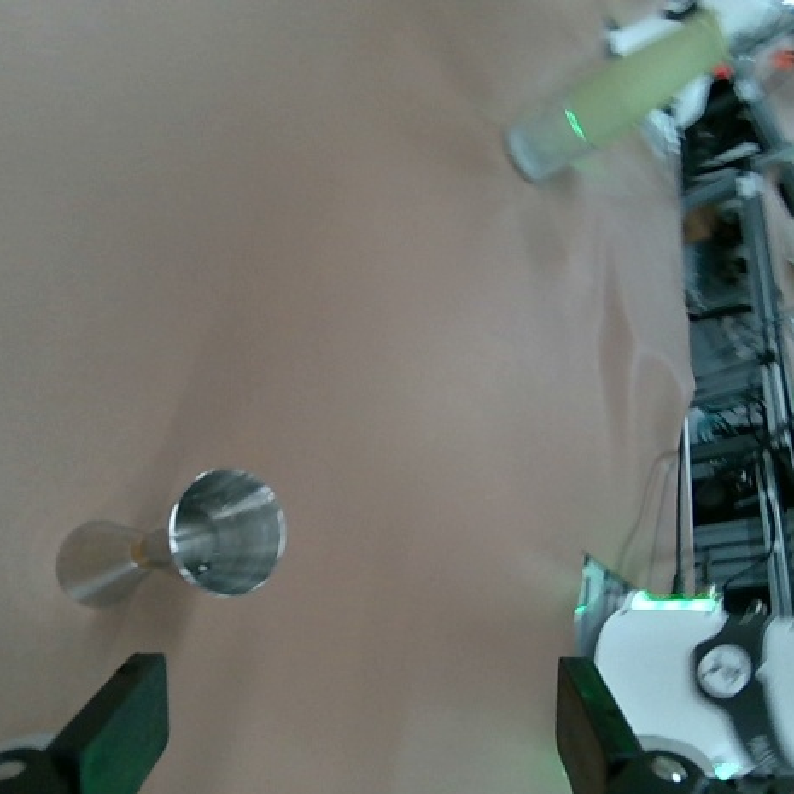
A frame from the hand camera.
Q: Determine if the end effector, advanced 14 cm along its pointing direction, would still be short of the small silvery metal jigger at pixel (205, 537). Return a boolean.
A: False
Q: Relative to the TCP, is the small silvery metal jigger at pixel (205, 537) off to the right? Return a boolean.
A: False
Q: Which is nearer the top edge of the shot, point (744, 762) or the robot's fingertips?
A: The robot's fingertips
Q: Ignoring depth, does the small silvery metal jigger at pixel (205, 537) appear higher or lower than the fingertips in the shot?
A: Higher
